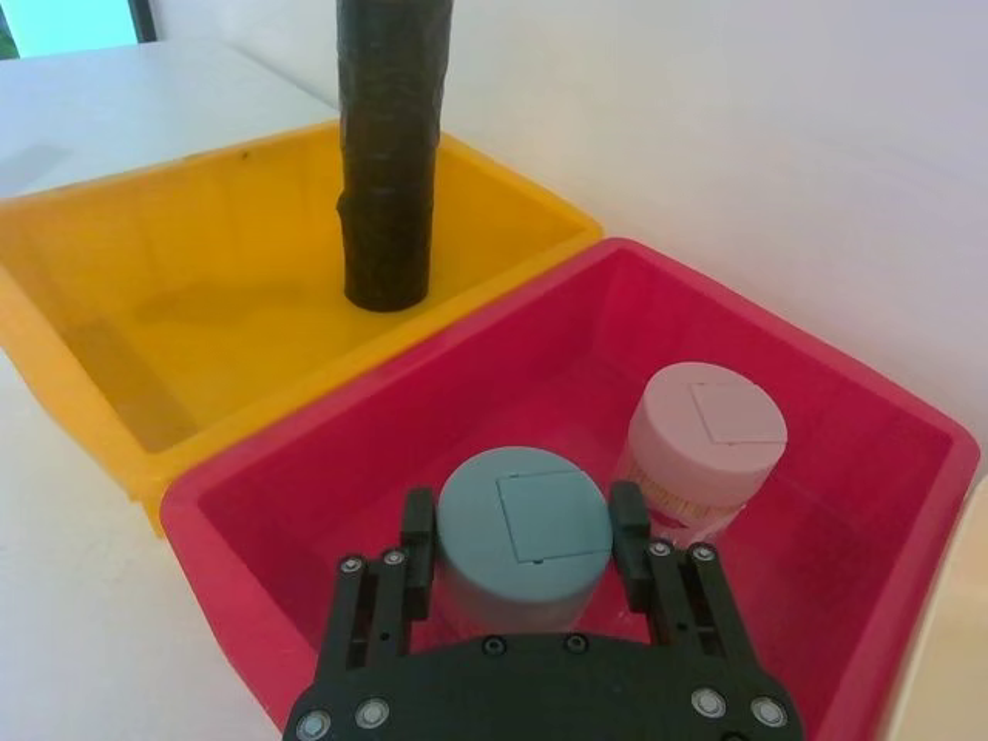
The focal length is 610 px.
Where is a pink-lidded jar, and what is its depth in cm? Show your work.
Location: (707, 436)
Edges: (635, 413), (756, 493)
Apparent span = √((756 - 635)² + (493 - 413)²) = 145 px
True span ≈ 4.6 cm
Distance = focal length × true span / apparent span = 610 × 4.6 / 145 = 19.4 cm
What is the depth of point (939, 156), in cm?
24.7
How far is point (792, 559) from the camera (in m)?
0.25
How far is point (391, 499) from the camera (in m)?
0.25
